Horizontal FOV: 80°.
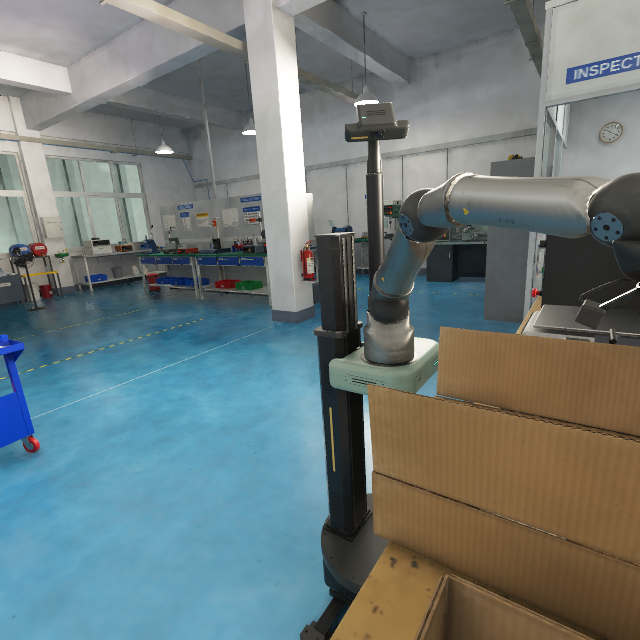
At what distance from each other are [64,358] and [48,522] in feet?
9.572

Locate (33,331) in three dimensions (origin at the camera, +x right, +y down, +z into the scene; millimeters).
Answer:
(-4166, 167, 5540)

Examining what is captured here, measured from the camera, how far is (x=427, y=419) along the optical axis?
44.5 cm

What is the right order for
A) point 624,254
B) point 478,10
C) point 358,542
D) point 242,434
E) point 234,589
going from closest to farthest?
point 624,254, point 358,542, point 234,589, point 242,434, point 478,10

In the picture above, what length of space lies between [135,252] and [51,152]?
111.09 inches

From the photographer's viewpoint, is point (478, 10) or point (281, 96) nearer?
point (281, 96)

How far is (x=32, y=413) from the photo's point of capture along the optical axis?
115.31 inches

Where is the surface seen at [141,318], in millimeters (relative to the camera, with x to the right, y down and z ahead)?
(-2777, -23, 5928)

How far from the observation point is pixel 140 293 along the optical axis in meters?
8.372

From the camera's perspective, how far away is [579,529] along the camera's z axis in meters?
0.384

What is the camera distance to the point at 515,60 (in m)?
6.482

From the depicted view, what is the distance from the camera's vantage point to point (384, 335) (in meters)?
1.051

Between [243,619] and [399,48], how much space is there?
326.00 inches

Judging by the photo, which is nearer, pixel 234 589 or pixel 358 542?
pixel 358 542

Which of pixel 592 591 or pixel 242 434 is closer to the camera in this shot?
pixel 592 591

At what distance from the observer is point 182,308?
6.483 metres

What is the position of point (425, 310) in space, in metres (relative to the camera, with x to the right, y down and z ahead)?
(1.465, -0.132, 5.290)

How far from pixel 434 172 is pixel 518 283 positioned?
164.77 inches

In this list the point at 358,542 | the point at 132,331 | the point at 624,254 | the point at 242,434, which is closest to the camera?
the point at 624,254

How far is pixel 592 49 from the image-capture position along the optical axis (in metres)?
3.324

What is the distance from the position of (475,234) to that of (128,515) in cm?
672.0

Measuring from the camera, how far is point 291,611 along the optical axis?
1.310m

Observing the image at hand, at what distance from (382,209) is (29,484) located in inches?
92.53
